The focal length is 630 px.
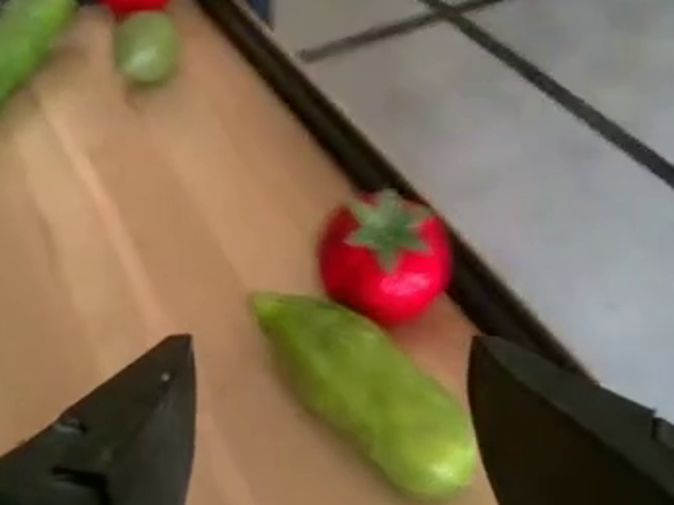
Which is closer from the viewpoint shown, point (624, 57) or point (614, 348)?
point (614, 348)

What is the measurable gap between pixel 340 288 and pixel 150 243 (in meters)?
0.14

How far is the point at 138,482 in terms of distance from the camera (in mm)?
69

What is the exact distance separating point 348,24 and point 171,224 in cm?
196.8

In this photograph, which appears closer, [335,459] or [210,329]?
[335,459]

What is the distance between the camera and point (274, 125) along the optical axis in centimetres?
46.1

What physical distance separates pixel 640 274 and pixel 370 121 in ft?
2.63

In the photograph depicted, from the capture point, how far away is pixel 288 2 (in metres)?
2.29

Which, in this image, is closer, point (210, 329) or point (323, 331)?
point (323, 331)

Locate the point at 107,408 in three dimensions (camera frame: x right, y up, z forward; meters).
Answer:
(-0.028, -0.019, 0.073)

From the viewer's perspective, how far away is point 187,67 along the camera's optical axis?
504 mm

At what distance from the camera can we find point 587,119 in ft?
6.21

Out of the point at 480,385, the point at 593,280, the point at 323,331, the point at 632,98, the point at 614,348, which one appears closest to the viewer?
the point at 480,385

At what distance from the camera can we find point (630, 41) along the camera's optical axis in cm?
217.3

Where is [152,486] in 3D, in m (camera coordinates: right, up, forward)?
(-0.023, -0.029, 0.074)

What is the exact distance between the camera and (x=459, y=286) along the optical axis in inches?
14.26

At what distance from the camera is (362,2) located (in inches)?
90.70

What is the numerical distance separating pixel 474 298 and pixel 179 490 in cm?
28.4

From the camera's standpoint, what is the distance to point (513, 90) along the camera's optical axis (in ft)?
6.46

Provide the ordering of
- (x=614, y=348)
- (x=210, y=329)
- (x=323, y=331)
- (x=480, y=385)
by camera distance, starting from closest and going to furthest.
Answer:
(x=480, y=385), (x=323, y=331), (x=210, y=329), (x=614, y=348)

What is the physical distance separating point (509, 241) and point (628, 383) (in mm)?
410

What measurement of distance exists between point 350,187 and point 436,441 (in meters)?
0.20

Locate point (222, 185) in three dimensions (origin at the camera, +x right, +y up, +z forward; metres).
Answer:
(-0.077, 0.045, 0.418)
